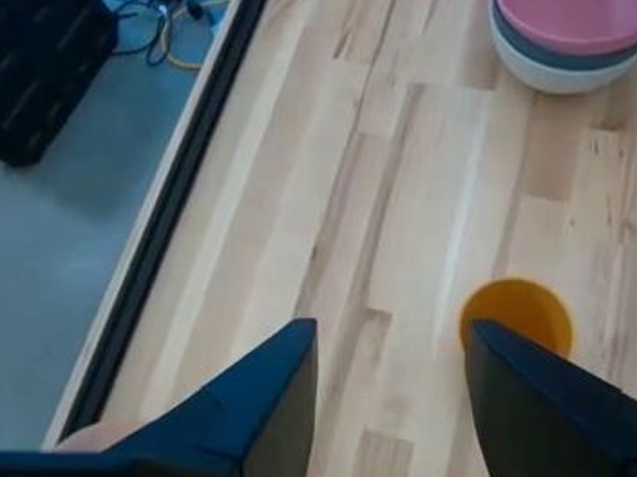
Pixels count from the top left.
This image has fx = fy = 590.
1. Need depth of the point at 460,118 from the camera. Give it in metres. Leave out the unit.
0.581
2. What's the depth of the point at 415,380 in this frame? Give it in metres. Leave out the unit.
0.491
3. How far away from the viewer does the point at 80,259 sit? Give it in metres. Leave out the unit.
1.490
4. Taking depth into account, what's the distance between the point at 435,369 and the point at 540,145? Give it in metres. Leave out the unit.
0.239
5. Is the point at 223,400 more distant from the camera than 0.14 m?
Nope
6. Next, the distance between the point at 460,118 and the point at 223,400. Give it in metres. Leave out the unit.
0.550
7. camera to the point at 243,329 distance pls
Give it in metres. Leave out the unit.
0.532
